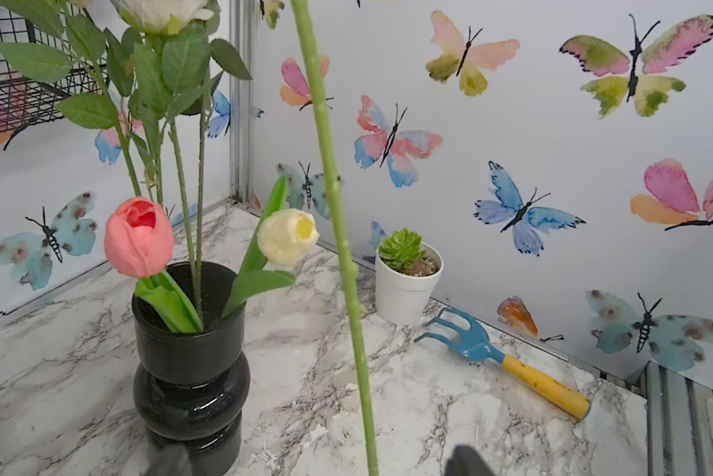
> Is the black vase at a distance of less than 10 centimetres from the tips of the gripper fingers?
no
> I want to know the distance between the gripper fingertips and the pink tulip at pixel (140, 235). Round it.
16 centimetres
